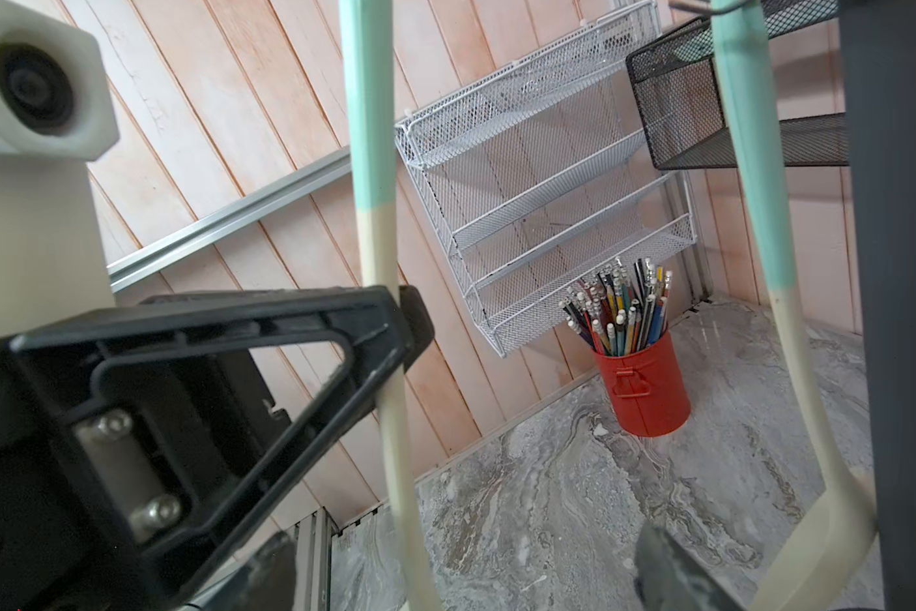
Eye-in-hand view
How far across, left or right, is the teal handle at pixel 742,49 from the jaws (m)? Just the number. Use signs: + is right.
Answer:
+0.086
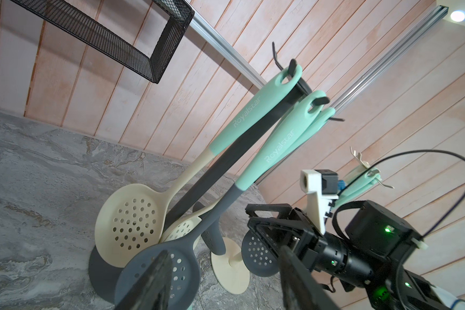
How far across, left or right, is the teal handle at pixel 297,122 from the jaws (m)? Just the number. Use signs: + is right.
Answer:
+0.061
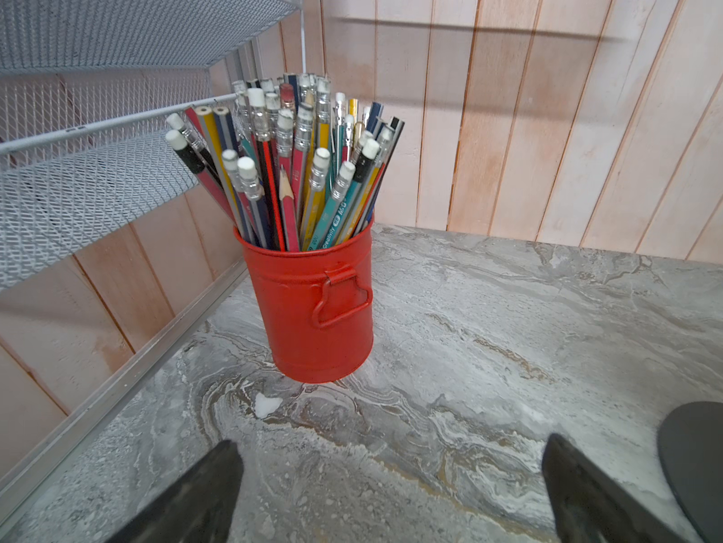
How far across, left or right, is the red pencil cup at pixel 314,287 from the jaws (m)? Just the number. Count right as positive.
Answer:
-0.048
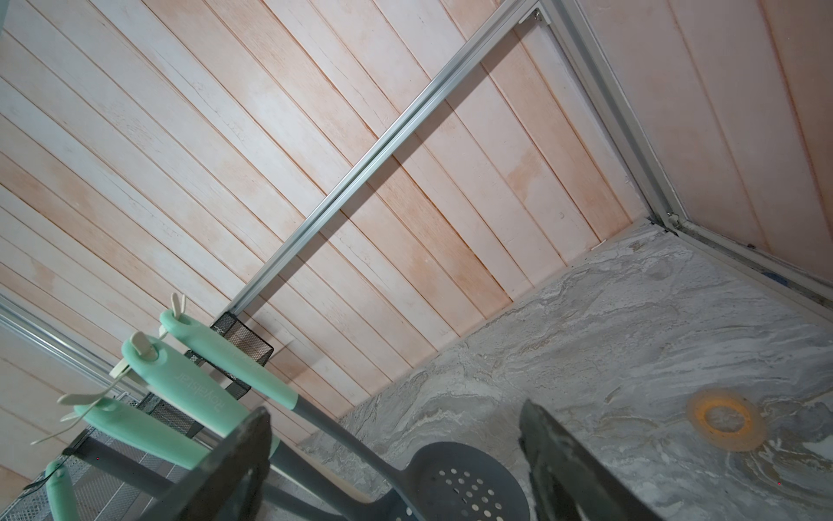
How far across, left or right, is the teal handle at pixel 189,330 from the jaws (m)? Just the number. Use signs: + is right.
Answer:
-0.143
